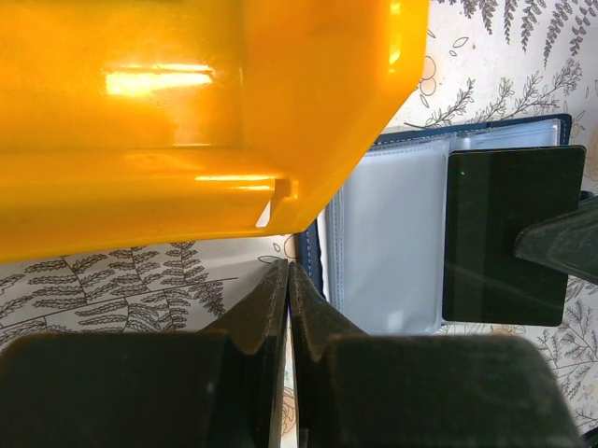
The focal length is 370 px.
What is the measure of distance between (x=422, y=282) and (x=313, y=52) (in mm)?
130

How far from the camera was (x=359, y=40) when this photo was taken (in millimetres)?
65

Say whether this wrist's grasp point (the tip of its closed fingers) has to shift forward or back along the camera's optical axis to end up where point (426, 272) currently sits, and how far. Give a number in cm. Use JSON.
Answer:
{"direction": "forward", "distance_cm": 2.7}

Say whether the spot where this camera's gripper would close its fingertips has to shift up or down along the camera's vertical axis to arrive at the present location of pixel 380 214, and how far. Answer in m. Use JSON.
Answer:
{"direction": "up", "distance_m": 0.024}

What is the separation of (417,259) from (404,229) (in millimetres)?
18

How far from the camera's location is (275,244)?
0.484 ft

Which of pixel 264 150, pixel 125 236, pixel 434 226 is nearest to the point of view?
pixel 125 236

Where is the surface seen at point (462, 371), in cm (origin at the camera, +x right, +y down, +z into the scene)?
(1.5, 1.3, 3.2)

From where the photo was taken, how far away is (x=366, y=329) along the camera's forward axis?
6.64 inches

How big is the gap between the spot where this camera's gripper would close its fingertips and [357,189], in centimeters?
4.4

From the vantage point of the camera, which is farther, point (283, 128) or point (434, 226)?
point (434, 226)

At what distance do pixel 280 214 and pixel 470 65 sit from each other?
0.129 metres

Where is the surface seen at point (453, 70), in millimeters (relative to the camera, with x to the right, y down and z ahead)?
(73, -71, 163)

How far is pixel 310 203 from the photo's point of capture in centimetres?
9.6

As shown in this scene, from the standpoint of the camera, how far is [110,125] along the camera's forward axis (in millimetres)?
112

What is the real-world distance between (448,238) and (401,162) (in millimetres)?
47

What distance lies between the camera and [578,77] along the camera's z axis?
19.8 centimetres

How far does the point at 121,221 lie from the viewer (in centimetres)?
8.6

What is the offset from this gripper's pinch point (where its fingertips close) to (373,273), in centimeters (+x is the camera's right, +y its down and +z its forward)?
(3.8, 0.3, 1.5)

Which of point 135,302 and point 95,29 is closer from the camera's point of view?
point 95,29

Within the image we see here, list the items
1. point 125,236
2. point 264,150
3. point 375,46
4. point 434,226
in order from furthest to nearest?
point 434,226 > point 264,150 > point 125,236 > point 375,46

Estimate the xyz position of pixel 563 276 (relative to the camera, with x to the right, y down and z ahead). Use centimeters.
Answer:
(12.4, 2.3, 16.5)

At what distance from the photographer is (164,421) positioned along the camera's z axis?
0.029 m

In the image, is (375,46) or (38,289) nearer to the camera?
(375,46)

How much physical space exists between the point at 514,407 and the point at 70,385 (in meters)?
0.037

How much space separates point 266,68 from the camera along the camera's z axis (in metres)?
0.109

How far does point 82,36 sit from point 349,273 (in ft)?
0.416
